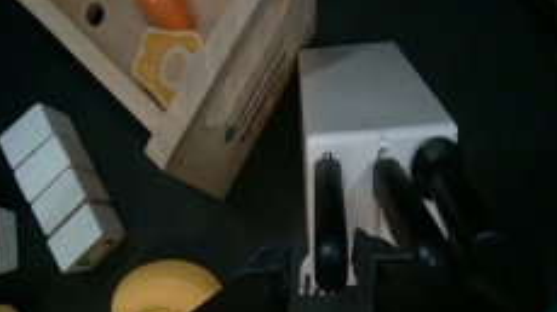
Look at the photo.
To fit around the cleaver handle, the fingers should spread 1 centimetre.
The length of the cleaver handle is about 5 centimetres.
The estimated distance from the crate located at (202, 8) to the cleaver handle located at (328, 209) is 22 centimetres.
